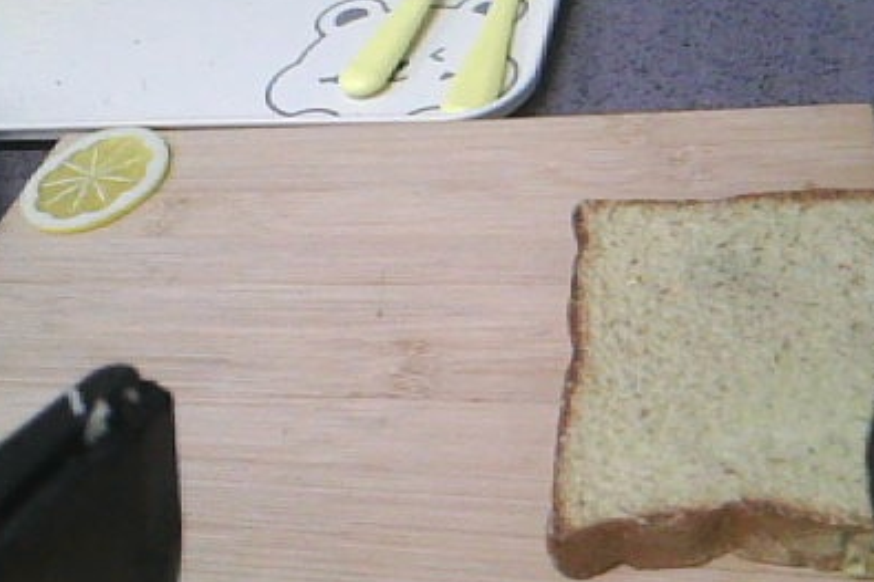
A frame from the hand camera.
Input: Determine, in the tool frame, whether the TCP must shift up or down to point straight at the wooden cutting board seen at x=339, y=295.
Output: Shift down.
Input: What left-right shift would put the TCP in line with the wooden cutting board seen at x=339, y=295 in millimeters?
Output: 56 mm to the left or so.
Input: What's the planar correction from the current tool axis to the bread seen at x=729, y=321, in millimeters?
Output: Move the gripper 61 mm to the right and 84 mm down.
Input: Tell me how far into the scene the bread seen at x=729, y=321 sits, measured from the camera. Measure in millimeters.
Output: Somewhere near 302 mm.
